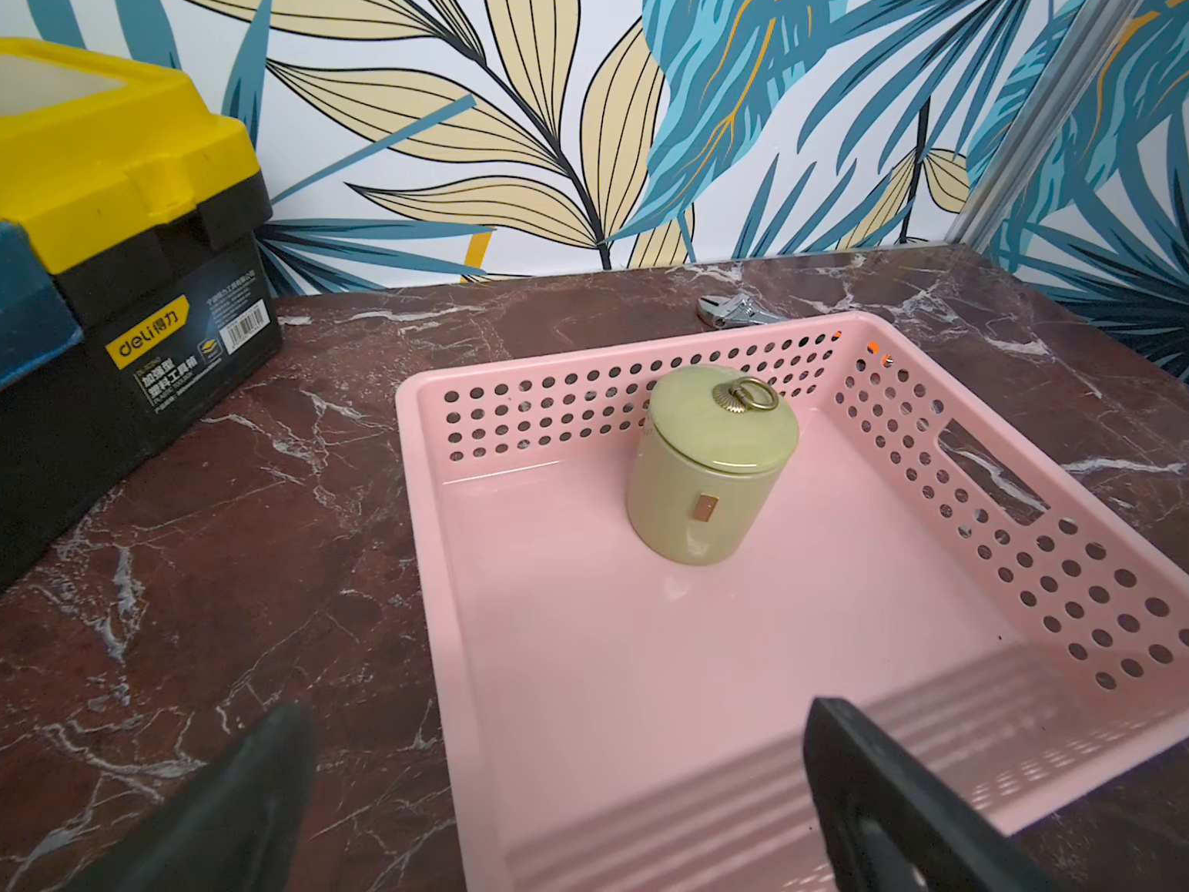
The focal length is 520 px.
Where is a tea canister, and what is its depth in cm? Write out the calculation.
Pixel: (721, 437)
Edges: (686, 563), (737, 371)
Size in the image = sqrt((737 - 686)**2 + (563 - 371)**2) = 199 px
Actual size ~ 11.0 cm
Depth = focal length * actual size / size in the image = 520 * 11.0 / 199 = 28.7 cm
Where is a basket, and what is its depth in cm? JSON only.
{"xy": [936, 585], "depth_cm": 32.2}
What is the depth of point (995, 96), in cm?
61.0
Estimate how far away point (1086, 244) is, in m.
0.613
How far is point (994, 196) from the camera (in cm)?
67.5
